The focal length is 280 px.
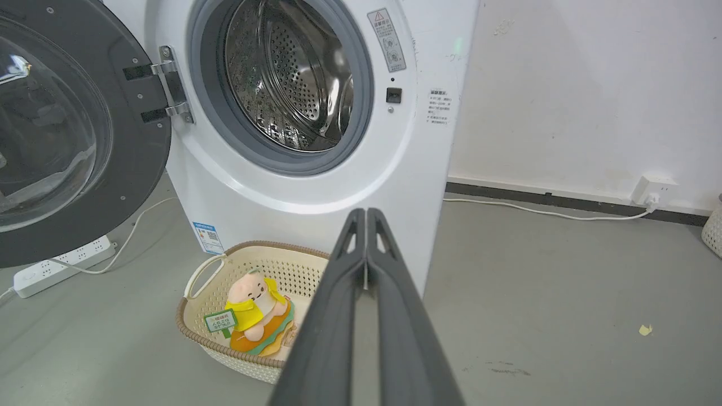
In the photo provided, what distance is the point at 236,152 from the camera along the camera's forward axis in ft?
1.832

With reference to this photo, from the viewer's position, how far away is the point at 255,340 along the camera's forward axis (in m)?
0.513

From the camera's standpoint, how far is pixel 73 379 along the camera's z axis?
0.515 metres

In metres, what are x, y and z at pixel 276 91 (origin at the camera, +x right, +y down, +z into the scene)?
(-0.225, -0.289, 0.737)

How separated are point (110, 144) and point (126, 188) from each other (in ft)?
0.280

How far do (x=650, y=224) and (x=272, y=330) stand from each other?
3.858ft

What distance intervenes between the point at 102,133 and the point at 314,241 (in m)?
0.413

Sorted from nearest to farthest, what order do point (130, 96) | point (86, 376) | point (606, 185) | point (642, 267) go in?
point (130, 96)
point (86, 376)
point (642, 267)
point (606, 185)

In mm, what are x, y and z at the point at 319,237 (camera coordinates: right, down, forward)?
(-87, 82, 595)

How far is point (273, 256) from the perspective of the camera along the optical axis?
2.051ft

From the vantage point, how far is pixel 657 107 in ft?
2.380

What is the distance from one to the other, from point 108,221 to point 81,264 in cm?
43.4

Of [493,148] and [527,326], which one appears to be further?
[493,148]

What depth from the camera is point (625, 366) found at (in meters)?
0.523

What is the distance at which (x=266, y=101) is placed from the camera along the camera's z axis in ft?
2.287

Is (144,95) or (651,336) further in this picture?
(651,336)

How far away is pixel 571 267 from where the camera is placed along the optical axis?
0.738 metres

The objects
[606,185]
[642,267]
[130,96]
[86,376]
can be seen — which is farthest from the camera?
[606,185]

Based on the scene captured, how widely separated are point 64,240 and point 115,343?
26.8cm

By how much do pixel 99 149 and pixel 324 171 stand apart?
0.373 m

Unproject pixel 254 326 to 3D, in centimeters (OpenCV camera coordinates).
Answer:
(-19.6, 23.7, 50.9)

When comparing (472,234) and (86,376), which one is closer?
(86,376)

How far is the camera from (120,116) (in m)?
0.447
